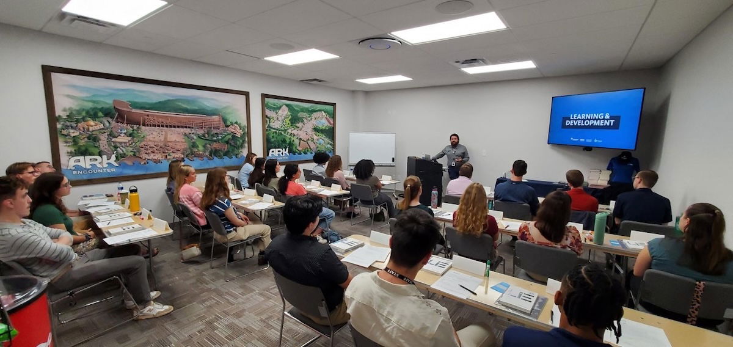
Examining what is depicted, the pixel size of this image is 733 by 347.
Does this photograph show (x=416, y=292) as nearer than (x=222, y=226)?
Yes

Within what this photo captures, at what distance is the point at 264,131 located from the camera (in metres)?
6.73

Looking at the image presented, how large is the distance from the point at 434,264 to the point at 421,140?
6360mm

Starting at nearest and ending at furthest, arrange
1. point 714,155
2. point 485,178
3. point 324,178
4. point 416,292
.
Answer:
point 416,292 < point 714,155 < point 324,178 < point 485,178

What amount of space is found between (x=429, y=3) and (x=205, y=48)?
3420 mm

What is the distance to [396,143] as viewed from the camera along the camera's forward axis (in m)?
8.71

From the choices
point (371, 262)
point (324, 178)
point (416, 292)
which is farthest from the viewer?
point (324, 178)

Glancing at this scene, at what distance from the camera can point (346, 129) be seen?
29.3 ft

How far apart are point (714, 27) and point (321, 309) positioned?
15.1 feet

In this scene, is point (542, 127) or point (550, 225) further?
point (542, 127)

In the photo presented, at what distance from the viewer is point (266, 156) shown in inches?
269

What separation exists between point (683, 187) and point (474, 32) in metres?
3.11

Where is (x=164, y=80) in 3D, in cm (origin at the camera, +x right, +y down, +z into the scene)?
(-337, -154, 511)

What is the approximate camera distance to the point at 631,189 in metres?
4.92

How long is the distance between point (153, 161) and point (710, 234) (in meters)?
6.54

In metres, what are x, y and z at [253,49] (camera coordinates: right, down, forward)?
(-1.66, -1.82, 4.49)

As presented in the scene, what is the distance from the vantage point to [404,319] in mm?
1239

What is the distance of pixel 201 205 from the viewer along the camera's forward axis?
3586mm

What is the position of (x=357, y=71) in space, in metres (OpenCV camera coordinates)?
(-0.17, -2.00, 6.02)

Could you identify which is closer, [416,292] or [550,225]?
[416,292]

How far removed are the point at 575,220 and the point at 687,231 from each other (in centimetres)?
173

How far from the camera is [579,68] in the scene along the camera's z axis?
17.9 ft

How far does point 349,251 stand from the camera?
7.99 ft
